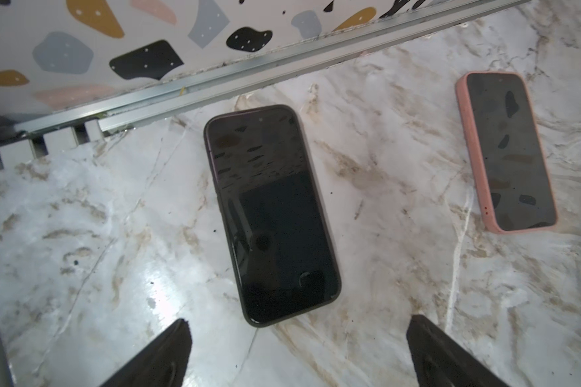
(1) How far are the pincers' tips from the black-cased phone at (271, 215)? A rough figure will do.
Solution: 9 cm
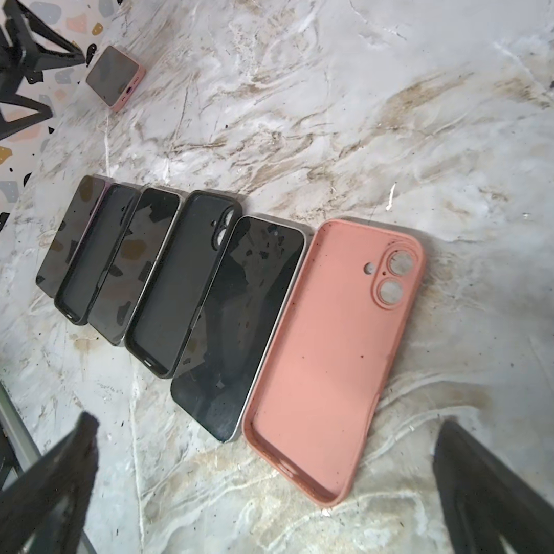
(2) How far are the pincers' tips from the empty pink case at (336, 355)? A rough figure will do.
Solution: 13 cm
